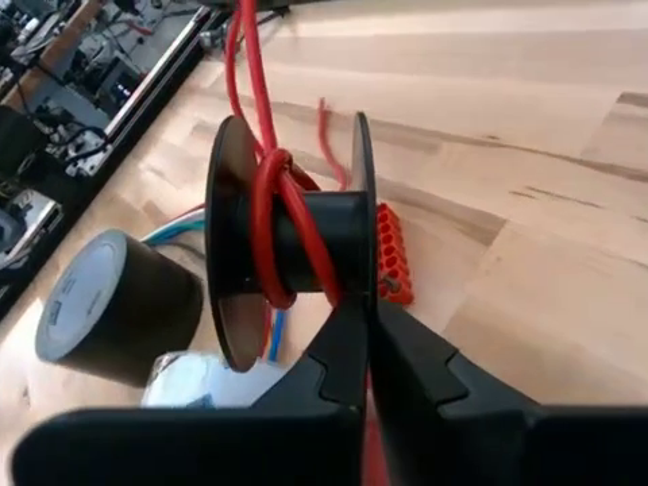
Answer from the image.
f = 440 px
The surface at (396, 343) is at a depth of 8 cm.
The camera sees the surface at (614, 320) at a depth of 18 cm.
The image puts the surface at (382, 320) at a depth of 9 cm.
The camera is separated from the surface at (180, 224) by 42 cm.
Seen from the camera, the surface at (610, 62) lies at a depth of 24 cm.
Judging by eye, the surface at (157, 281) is 32 cm from the camera.
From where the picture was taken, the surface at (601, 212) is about 20 cm away.
